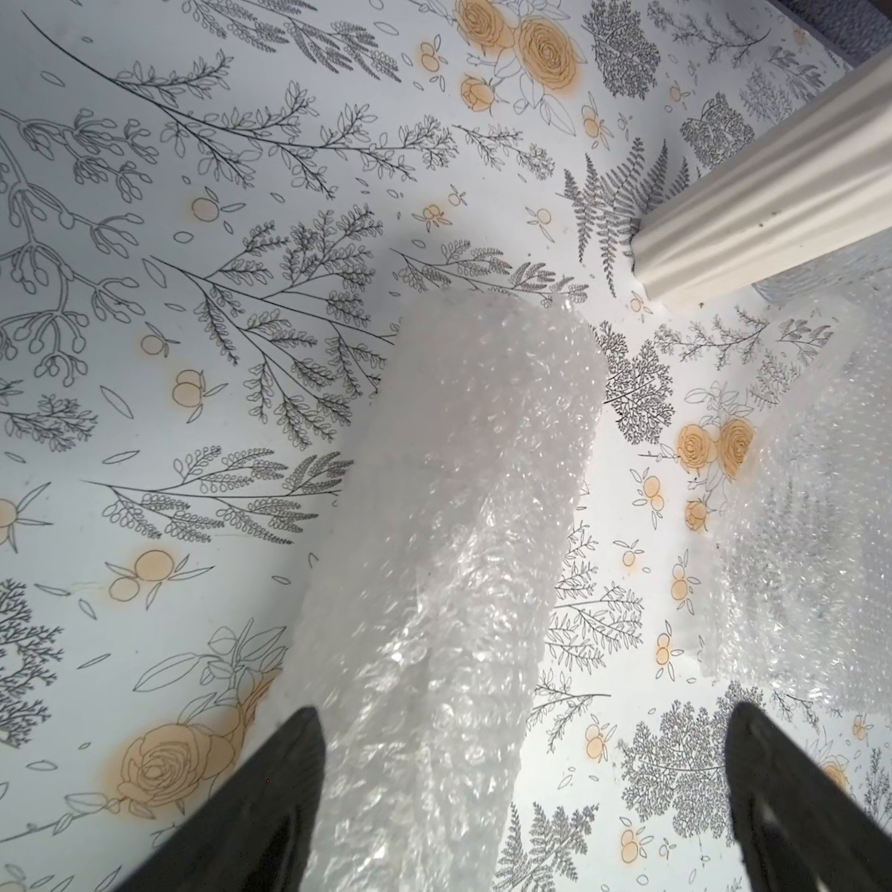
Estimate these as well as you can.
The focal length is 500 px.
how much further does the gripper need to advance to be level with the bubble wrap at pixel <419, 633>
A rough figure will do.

About 50 millimeters

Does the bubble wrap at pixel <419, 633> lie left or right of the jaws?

Left

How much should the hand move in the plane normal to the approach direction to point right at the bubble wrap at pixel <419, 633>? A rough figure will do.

30 millimeters left / 30 millimeters down

